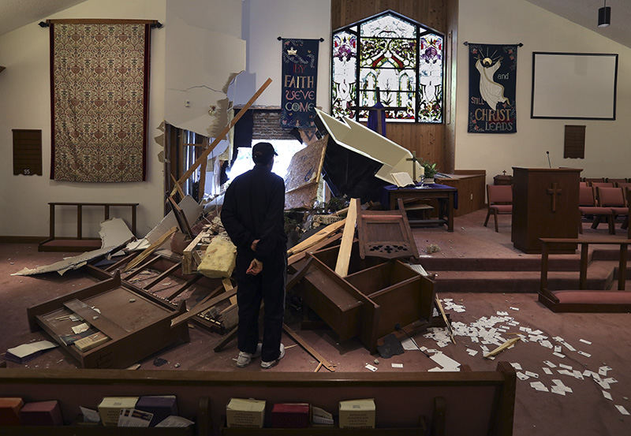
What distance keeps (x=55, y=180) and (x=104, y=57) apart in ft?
7.21

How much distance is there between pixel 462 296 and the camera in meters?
4.93

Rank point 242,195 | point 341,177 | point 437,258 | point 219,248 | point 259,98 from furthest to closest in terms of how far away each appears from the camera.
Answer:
point 259,98 → point 341,177 → point 437,258 → point 219,248 → point 242,195

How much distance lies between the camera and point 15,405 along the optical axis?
4.94 ft

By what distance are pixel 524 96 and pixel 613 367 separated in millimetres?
8115

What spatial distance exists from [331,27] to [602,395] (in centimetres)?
913

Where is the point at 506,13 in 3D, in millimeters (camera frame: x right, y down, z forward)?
(4208, -4511, 9914)

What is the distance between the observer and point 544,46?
9.95 metres

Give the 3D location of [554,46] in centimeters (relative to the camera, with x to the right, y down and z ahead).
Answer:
(529, -378, 995)

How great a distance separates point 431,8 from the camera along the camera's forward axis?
10.5 metres

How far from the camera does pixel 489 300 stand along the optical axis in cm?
477

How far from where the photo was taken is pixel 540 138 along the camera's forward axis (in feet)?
33.2

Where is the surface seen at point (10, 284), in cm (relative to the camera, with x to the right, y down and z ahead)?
(-359, 78, 531)

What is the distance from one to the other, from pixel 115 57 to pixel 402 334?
6.44 meters

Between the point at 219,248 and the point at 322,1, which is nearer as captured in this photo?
the point at 219,248

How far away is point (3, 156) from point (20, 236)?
1.38 metres

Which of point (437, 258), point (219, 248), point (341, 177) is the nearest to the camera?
point (219, 248)

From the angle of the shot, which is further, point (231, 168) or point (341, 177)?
point (231, 168)

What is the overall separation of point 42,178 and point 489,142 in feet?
29.4

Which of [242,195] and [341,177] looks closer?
[242,195]

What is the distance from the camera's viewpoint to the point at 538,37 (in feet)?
32.6

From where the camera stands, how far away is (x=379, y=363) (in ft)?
11.0

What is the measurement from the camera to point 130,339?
10.6 feet
